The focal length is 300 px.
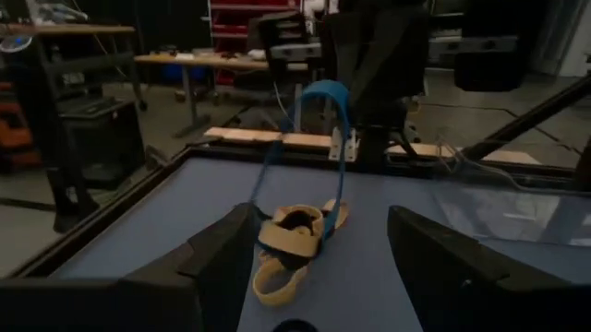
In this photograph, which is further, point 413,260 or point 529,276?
point 413,260

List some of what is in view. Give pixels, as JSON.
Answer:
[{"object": "tan band", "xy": [294, 242]}]

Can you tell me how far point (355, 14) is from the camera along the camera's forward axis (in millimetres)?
191

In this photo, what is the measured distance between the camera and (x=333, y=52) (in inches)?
8.18

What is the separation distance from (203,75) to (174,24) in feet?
2.295

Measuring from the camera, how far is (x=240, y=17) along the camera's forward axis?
335.6 cm

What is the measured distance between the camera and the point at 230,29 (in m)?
3.435

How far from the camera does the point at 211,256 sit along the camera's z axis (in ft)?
0.219

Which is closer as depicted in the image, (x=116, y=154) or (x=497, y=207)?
(x=497, y=207)

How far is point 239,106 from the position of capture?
3.737m

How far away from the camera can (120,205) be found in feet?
1.392

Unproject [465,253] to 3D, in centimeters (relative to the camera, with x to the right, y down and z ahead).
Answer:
(4.0, 2.0, 7.0)

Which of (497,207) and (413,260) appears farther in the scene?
(497,207)

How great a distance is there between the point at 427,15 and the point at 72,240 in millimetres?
429

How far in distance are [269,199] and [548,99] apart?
0.473 metres

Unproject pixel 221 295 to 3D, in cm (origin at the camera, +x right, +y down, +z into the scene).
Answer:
(-1.8, 3.0, 7.1)

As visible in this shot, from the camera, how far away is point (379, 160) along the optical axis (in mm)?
554

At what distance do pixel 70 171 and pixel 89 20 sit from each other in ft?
9.244
